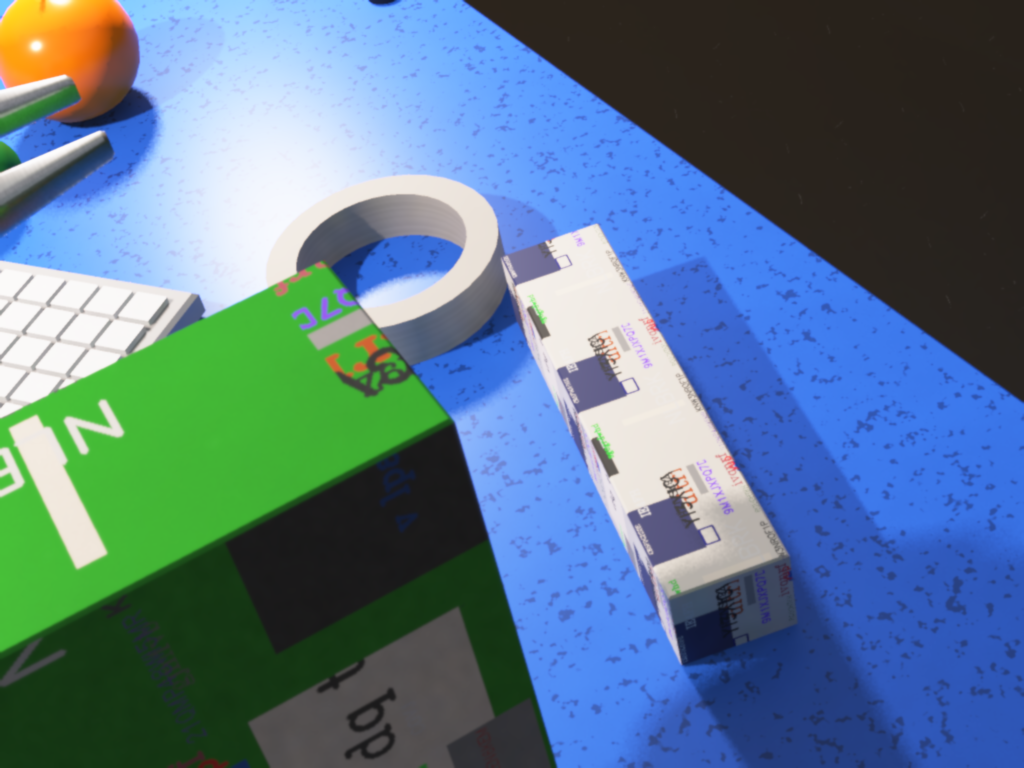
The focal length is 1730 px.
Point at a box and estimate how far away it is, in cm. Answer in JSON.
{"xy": [651, 448], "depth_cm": 61.7}
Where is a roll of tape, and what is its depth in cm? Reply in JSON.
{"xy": [404, 215], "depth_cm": 78.6}
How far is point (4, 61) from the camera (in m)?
0.88
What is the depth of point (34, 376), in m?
0.74
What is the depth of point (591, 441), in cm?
62.6
